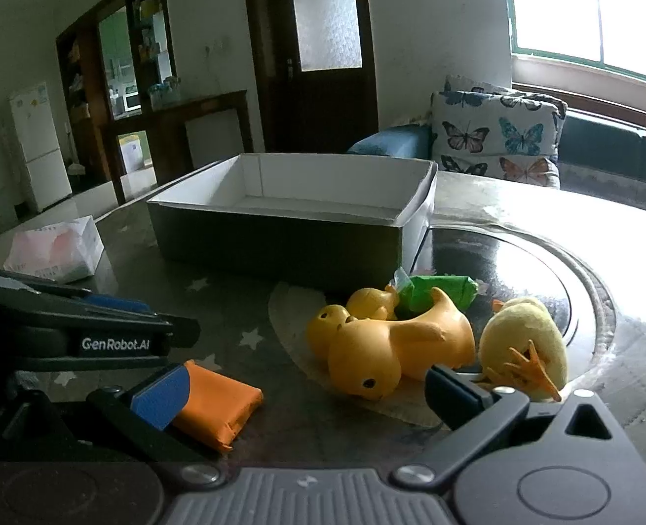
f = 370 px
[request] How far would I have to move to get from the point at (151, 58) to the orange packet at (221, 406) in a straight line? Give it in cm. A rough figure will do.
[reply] 369
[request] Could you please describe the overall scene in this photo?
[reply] A robot gripper is in the foreground over a tabletop with a dark, star-patterned surface, where an open box, some yellow toys and a few small packets are lying. Behind the table are a blue sofa with a butterfly-patterned cushion, a dark wooden door, and a white fridge off to the left.
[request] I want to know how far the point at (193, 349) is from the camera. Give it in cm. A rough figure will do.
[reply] 27
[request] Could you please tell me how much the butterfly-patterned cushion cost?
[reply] I'm sorry, but I can't tell the cushion's price from a photo.
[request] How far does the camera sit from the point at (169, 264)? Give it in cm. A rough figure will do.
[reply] 40
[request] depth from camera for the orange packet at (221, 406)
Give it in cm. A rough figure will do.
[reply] 20
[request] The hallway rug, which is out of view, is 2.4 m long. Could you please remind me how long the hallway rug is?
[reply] The hallway rug is 2.4 m long.
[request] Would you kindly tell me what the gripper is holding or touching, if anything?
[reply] Apparently an orange packet, at its left jaw.
